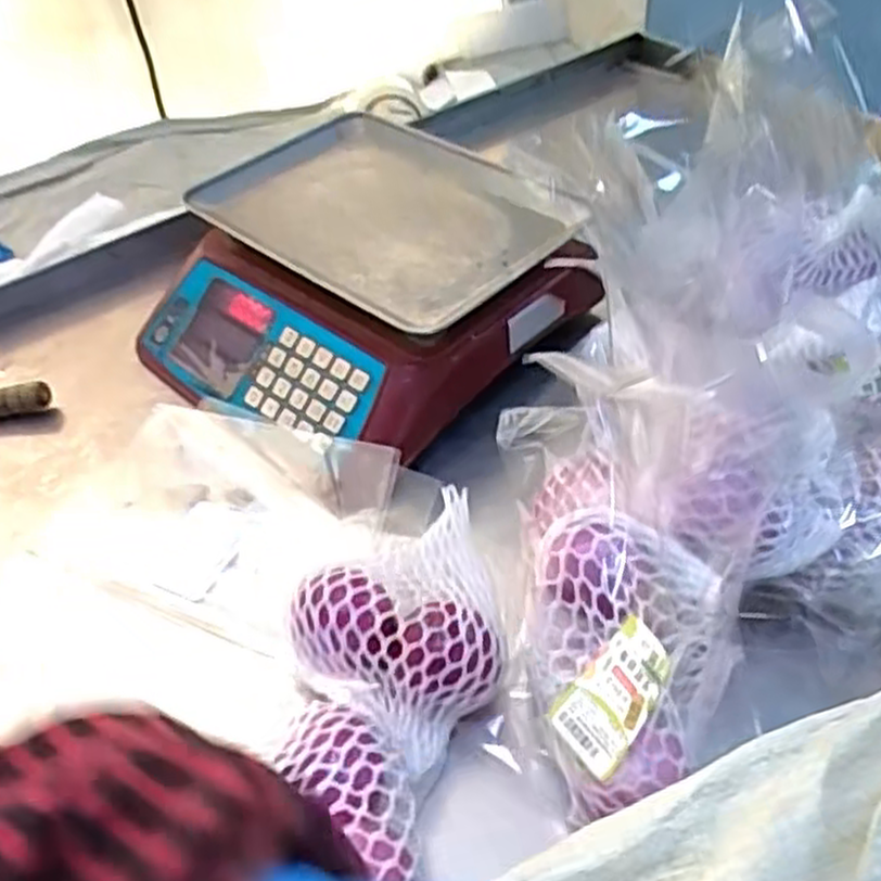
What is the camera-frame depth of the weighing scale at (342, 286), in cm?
81.4
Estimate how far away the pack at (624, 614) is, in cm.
54.0
